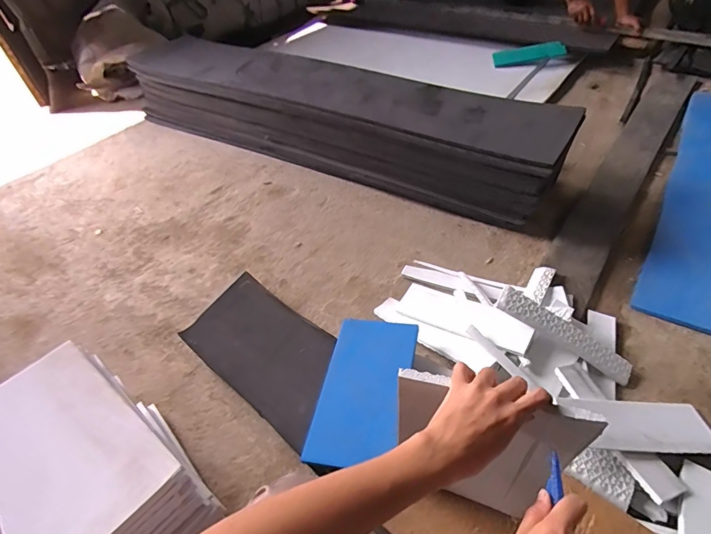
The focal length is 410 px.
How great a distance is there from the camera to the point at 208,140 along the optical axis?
60.46 inches

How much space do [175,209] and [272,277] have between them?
44.0cm

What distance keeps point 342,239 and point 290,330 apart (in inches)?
14.15

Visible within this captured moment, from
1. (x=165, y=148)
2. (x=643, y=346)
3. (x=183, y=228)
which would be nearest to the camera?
(x=643, y=346)

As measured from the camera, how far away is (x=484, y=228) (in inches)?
43.18

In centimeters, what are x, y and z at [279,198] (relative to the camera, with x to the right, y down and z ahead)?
(-23.1, -20.9, 124.6)

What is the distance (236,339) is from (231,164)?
767 millimetres

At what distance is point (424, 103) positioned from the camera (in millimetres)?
1142

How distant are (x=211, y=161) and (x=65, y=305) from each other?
0.649 meters

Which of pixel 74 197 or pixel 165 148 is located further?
pixel 165 148

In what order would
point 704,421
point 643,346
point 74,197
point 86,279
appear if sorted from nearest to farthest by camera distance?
point 704,421 → point 643,346 → point 86,279 → point 74,197

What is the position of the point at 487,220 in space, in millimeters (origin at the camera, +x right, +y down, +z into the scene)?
(360, -127, 1113)

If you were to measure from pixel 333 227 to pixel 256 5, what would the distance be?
1.953 meters

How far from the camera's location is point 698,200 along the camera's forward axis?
108.5 centimetres

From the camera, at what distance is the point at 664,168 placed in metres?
1.203

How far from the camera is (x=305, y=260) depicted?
1.058 metres

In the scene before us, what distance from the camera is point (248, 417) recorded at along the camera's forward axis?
0.775 metres

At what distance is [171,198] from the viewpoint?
126.0cm

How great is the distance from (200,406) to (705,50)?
2204 millimetres

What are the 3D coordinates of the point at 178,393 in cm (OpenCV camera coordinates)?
(-36.1, 25.7, 83.3)

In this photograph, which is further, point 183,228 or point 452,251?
point 183,228

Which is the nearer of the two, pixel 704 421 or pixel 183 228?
pixel 704 421

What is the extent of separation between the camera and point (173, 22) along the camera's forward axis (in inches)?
86.12
